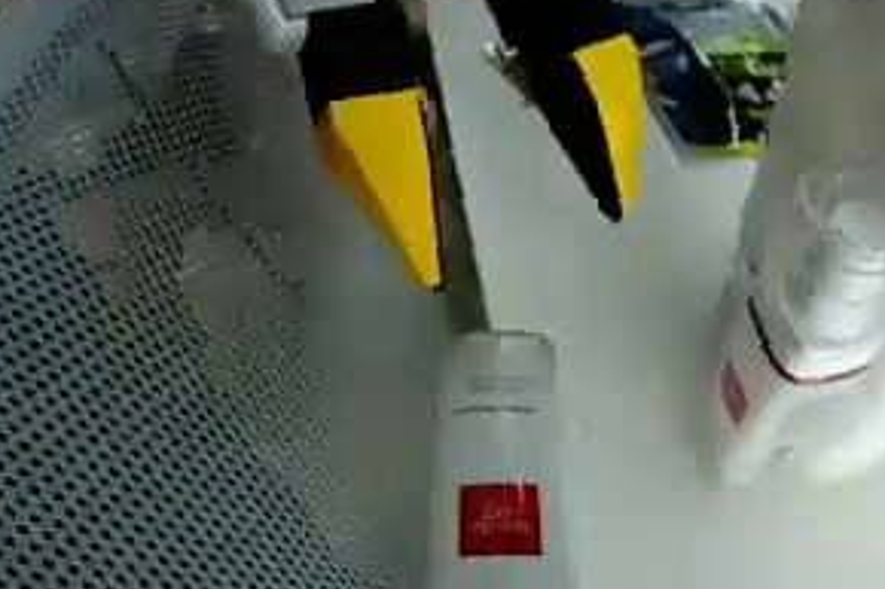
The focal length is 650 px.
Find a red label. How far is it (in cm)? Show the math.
Position in the image: (495, 514)
Edge pixels: (462, 521), (538, 521)
Size in pixels = 538 - 462 = 76 px
Real size: about 1.4 cm
Depth = focal length * real size / size in pixels = 650 * 1.4 / 76 = 12.0 cm
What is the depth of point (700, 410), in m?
0.22
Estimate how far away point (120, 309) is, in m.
0.14
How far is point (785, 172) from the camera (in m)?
0.17
